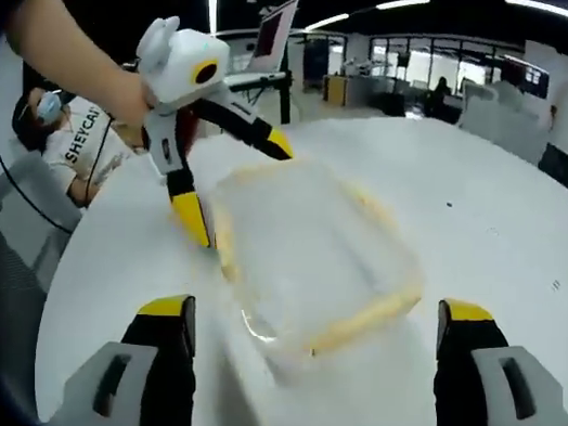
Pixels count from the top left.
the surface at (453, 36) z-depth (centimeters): 279.2
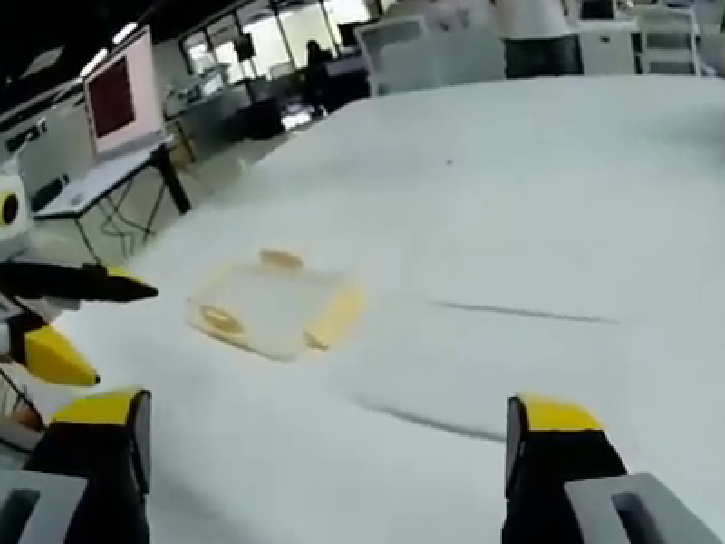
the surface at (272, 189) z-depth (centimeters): 67.3
